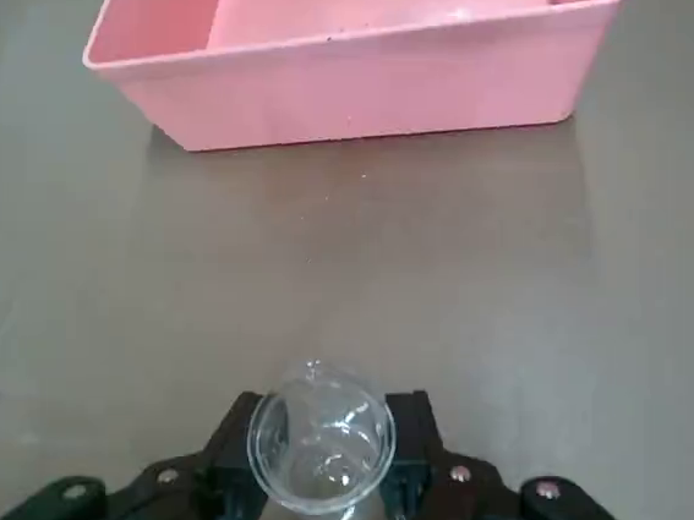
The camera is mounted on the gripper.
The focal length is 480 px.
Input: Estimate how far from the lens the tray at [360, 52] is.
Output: 10.7 inches
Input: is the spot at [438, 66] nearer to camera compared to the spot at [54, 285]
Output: yes
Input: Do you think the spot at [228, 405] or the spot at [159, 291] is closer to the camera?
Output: the spot at [228, 405]
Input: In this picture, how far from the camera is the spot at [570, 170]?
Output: 12.1 inches
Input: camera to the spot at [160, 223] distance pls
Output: 14.5 inches
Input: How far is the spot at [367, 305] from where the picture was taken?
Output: 11.9 inches
